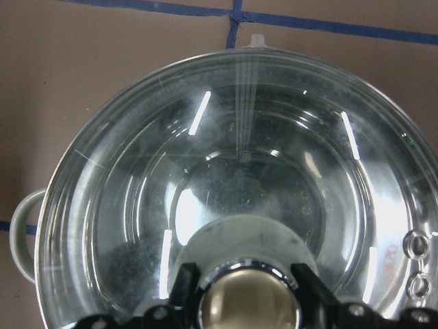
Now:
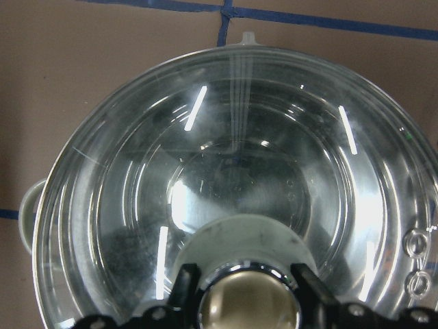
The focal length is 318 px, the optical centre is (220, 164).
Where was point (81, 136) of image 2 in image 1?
[82, 141]
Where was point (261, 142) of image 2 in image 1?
[271, 152]
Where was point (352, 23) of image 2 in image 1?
[365, 29]
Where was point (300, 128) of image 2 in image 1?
[313, 137]
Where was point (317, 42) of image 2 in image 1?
[329, 47]
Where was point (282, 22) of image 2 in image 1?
[293, 27]
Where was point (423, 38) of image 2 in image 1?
out of view
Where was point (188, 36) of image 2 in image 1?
[195, 41]
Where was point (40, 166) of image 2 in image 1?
[38, 174]
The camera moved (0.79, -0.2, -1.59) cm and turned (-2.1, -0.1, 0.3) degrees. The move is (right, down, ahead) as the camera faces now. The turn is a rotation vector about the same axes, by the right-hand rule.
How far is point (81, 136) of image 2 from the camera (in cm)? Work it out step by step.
In image 1: (82, 141)
Lens distortion: small
With the camera's turn undone = (82, 141) rotated by (2.1, 0.1, -0.3) degrees = (82, 130)
Shift in y = 130 - 136 = -6 px, too small to triangulate
Depth: about 19.6 cm
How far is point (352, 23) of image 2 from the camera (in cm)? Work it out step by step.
In image 1: (365, 29)
Lens distortion: small
With the camera's turn undone = (365, 29) rotated by (2.1, 0.1, -0.3) degrees = (367, 14)
Shift in x = 367 - 352 = 15 px
Pixels from centre = 367 - 220 = 147 px
Depth = (focal length * move right - pixels from centre * move ahead) / shift = (318 * 0.79 - 147 * (-1.59)) / 15 = (251.22 - (-233.73)) / 15 = 484.95 / 15 = 32.3 cm
